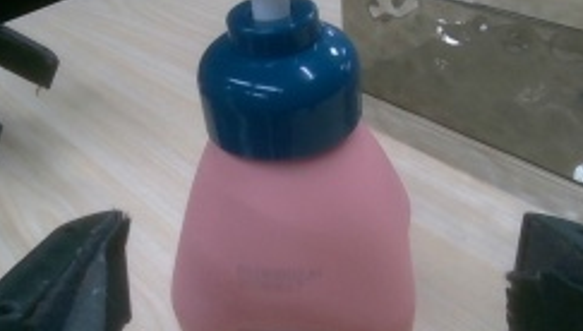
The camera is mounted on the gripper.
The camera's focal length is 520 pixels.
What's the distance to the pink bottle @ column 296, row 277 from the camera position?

12.5 centimeters.

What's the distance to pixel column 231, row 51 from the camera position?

11.6 centimeters.

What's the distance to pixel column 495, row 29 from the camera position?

25.0 centimeters.

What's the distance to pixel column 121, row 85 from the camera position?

38.4 centimeters.

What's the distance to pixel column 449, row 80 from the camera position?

28.5 centimeters.

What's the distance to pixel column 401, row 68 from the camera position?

30.5 centimeters.

